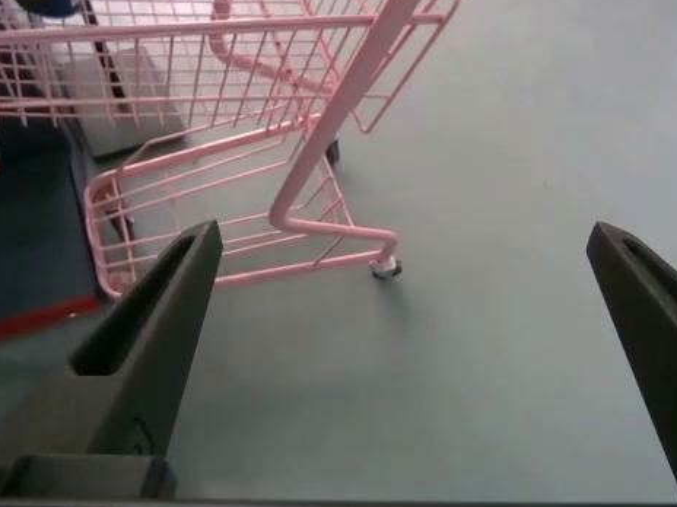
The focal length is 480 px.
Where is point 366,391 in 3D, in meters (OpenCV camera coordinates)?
(0.065, 0.313, 1.079)

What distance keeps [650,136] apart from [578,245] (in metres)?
0.603

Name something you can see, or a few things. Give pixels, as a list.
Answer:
- pink wire cart [337, 109]

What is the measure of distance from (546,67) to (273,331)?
4.275 ft

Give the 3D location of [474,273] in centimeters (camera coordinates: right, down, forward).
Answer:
(36.3, 5.3, 125.1)

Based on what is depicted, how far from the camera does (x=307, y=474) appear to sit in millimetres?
993

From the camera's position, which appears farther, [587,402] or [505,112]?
[505,112]

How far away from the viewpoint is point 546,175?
4.696 ft

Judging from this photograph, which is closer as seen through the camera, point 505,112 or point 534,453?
point 534,453

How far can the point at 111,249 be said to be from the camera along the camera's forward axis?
3.312 ft

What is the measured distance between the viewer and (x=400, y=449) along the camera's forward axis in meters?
1.040

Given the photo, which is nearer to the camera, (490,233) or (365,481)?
(365,481)

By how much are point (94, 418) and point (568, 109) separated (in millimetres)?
1763

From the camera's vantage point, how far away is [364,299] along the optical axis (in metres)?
1.163

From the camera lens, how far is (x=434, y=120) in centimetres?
142.2

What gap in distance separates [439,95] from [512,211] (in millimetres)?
430

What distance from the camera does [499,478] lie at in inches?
41.16

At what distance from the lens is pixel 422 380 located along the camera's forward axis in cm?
111.0
